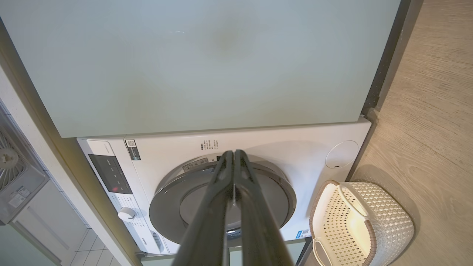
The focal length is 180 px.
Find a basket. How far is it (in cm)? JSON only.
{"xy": [380, 232], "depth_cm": 38.5}
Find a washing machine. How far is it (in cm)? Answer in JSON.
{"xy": [153, 168], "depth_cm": 49.5}
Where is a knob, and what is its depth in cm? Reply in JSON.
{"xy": [127, 213], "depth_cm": 58.1}
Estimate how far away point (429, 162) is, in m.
0.384
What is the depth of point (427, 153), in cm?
38.7
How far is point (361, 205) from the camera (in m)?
0.428
